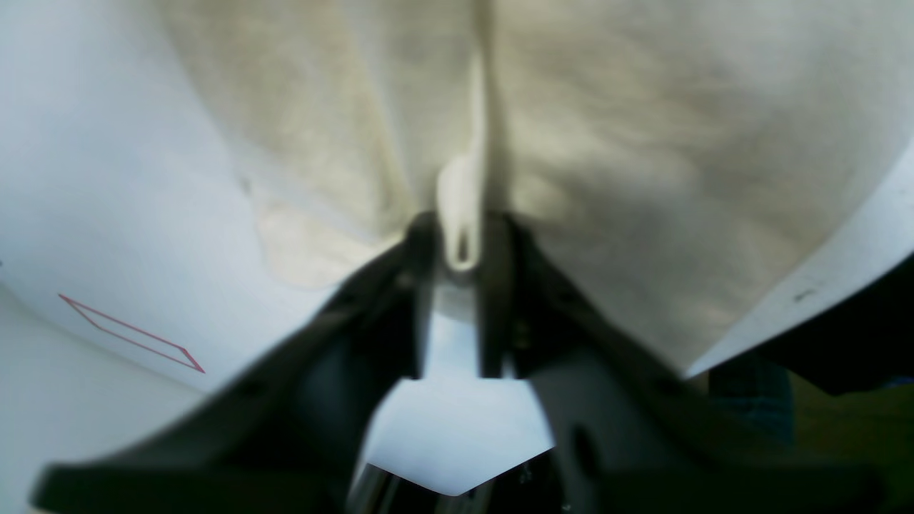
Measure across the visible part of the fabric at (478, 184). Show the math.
Real size ≈ 18.4 cm
Endpoints: (245, 184), (874, 184)
Apparent size = 874 − 245 = 629 px
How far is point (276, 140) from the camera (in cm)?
12.6
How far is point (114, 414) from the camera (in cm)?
62.0
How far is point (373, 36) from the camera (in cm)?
9.1
